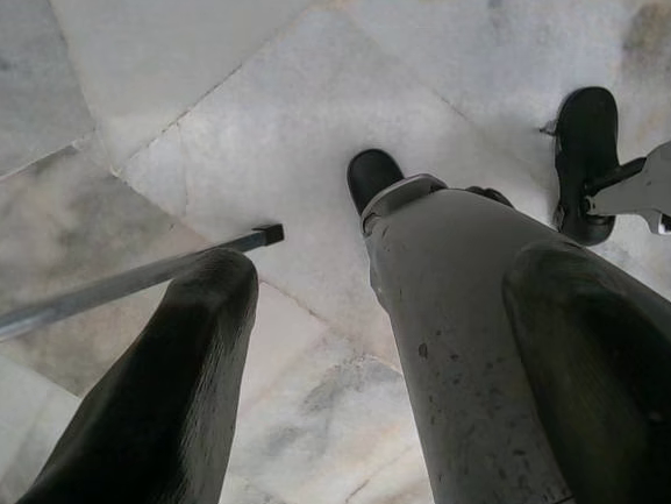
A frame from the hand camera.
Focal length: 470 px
**Give me the depth of the spot at (76, 260). Use centimeters. A rough figure will do.**
59

**the depth at the spot at (300, 43)? Use centimeters. A rough figure will do.**
53

**Which of the spot at (568, 321) or the spot at (45, 52) is the shorter distance from the camera?**
spot at (568, 321)

**Out of the spot at (223, 137) and the spot at (295, 430), which one is the farther away?**
spot at (295, 430)

